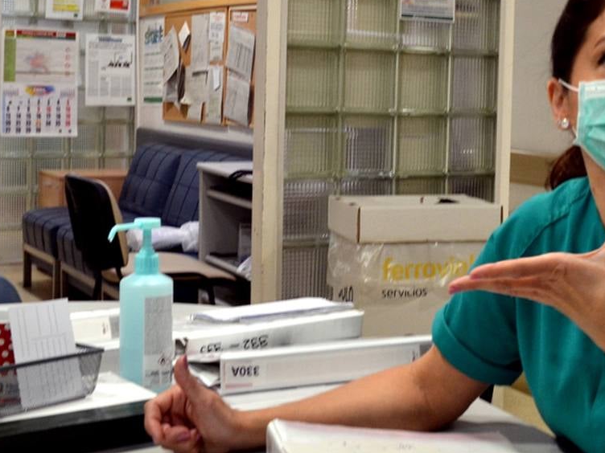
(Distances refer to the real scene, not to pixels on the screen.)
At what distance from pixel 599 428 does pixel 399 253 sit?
7.10 ft

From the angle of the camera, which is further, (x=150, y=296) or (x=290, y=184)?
(x=290, y=184)

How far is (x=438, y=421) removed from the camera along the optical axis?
1.51 metres

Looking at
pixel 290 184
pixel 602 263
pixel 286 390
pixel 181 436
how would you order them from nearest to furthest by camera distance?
pixel 602 263
pixel 181 436
pixel 286 390
pixel 290 184

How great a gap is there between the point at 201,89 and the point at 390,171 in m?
3.26

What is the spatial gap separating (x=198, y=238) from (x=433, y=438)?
4.32 metres

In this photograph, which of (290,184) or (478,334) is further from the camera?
(290,184)

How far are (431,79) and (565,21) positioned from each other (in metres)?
2.45

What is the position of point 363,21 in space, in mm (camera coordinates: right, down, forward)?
(210, -710, 3748)

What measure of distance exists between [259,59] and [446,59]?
0.75 m

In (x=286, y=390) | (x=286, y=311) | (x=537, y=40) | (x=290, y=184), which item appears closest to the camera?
(x=286, y=390)

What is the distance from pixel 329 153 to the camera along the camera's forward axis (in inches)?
148

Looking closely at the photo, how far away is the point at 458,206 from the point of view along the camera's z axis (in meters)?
3.52

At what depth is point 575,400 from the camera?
1.33 metres

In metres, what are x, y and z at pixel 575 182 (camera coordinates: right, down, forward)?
(0.37, -0.06, 1.46)

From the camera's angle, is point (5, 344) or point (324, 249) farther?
point (324, 249)

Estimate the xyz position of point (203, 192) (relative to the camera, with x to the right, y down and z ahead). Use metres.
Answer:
(-0.47, -0.16, 5.27)

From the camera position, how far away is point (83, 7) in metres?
8.00

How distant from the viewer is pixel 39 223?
7.08 meters

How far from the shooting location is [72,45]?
26.1 feet

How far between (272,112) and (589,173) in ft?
7.28

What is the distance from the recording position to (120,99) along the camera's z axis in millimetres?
8186

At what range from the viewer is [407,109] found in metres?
3.87
